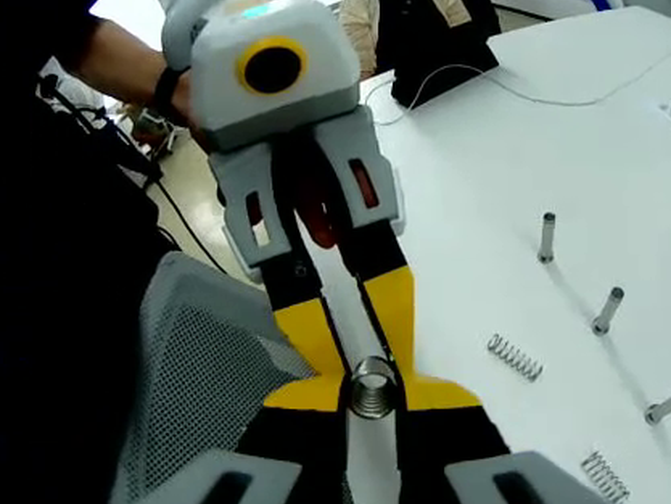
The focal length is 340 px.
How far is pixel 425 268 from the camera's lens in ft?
1.096

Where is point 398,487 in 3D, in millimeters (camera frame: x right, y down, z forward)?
(42, 185, 215)

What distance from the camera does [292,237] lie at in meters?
0.148

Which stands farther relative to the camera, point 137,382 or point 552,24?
point 552,24

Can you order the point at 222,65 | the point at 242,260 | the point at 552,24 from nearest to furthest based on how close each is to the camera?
the point at 222,65, the point at 242,260, the point at 552,24

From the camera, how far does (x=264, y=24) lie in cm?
9.8

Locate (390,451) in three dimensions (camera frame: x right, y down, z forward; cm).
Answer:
(3.9, 16.2, 23.6)

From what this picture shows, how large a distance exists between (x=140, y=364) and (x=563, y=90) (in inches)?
25.80

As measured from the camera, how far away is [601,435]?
0.546 ft

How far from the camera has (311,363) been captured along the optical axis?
12.9 centimetres

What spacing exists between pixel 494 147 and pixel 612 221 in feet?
0.632

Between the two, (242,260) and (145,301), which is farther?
(145,301)

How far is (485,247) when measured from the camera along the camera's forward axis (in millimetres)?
318

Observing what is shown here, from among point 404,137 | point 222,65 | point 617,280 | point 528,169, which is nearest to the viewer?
point 222,65

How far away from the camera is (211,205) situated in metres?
2.325

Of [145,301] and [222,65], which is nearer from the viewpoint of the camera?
[222,65]

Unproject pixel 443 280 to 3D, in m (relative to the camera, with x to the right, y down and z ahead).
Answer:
(0.103, 0.029, 0.316)

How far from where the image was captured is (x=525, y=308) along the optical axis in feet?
0.856

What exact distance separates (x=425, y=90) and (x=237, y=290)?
0.464 m

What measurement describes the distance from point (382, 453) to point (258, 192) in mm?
220

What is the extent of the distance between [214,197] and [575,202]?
2.416m

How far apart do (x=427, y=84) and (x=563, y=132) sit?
26.4 centimetres

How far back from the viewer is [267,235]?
0.477ft
